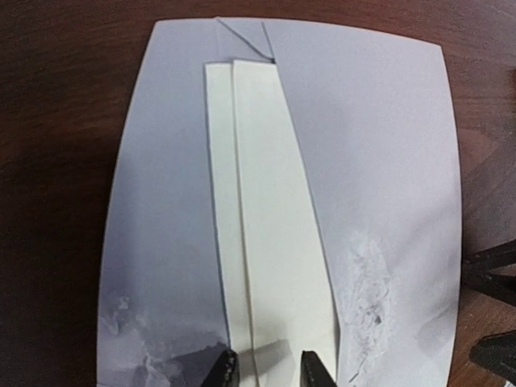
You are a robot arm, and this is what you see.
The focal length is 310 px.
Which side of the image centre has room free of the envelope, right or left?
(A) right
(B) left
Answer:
B
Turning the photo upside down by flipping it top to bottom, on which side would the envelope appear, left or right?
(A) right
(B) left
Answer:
A
